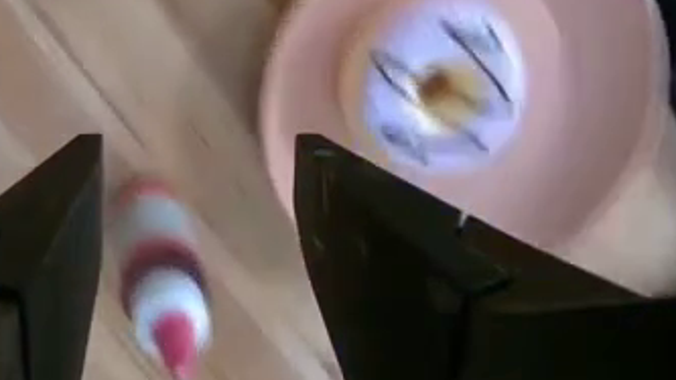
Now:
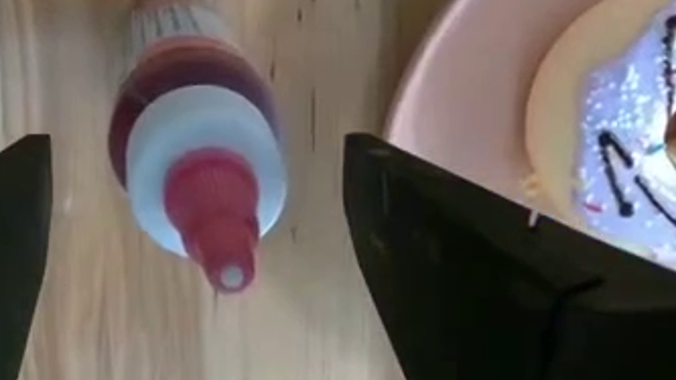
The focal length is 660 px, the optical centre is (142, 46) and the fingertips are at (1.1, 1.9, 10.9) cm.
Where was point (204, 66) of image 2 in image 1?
[163, 250]
